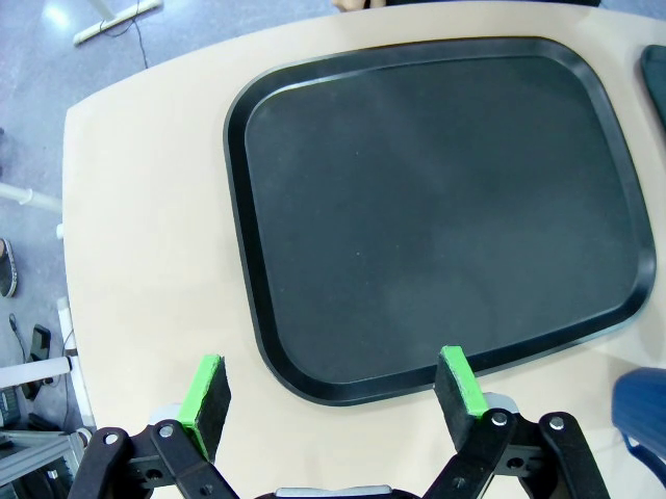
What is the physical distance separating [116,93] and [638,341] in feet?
1.81

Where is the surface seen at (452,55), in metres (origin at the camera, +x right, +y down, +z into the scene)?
(0.104, -0.173, 0.282)

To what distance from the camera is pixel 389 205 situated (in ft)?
0.90

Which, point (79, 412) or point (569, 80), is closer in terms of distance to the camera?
point (569, 80)

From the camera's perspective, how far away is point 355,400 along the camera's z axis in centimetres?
25.4

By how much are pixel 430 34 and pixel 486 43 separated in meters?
0.05

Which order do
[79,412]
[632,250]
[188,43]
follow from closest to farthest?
[632,250]
[79,412]
[188,43]

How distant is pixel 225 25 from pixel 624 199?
1.52 meters

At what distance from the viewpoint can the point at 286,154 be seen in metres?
0.28

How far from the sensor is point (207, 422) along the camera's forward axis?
10.9 cm

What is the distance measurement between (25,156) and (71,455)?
1.38 meters

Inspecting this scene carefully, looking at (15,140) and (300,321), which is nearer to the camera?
(300,321)

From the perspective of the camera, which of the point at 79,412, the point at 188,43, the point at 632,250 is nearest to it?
the point at 632,250

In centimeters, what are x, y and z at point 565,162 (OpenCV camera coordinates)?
(19.8, -7.9, 26.9)

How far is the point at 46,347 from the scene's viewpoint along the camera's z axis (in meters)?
1.18

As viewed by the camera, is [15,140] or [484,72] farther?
[15,140]

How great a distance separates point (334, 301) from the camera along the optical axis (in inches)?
10.69

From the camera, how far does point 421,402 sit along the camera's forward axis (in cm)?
26.4

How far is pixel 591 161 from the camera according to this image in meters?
0.27

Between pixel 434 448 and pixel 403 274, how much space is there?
0.14 metres

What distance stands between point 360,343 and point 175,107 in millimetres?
257

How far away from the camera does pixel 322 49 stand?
29.7 centimetres

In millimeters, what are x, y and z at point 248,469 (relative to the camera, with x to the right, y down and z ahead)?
(-68, 173, 267)
